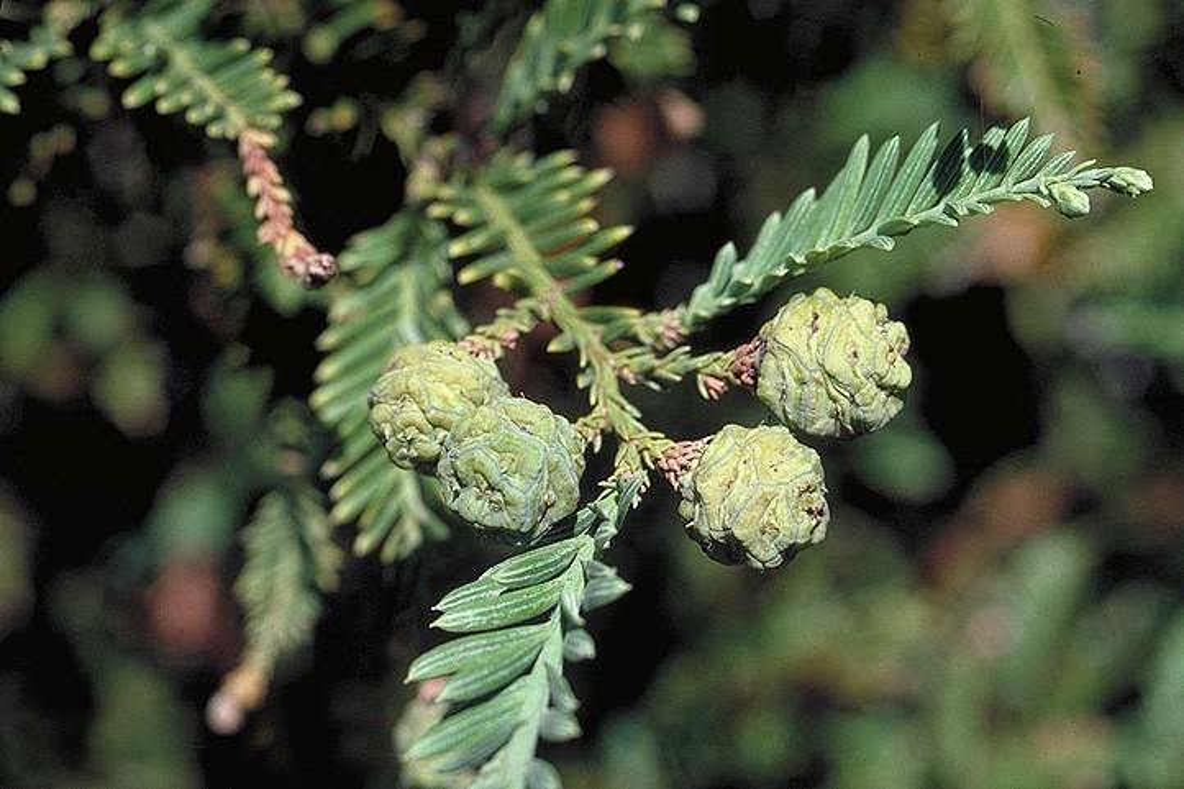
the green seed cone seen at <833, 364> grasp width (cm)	2.0
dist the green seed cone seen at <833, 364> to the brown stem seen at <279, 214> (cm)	8.9
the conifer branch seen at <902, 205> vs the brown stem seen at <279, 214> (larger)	conifer branch
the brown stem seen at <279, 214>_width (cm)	0.5
